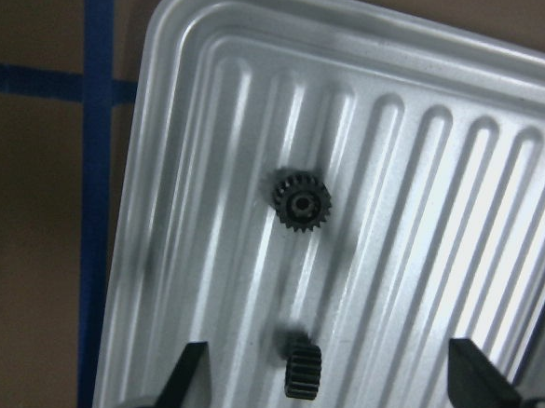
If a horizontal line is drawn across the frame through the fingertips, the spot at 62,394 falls below it.
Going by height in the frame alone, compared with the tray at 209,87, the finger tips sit lower.
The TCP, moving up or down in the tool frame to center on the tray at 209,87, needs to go 3.8 in up.
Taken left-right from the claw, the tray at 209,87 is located 1.7 in to the left.
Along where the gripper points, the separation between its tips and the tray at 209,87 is 0.3 in.
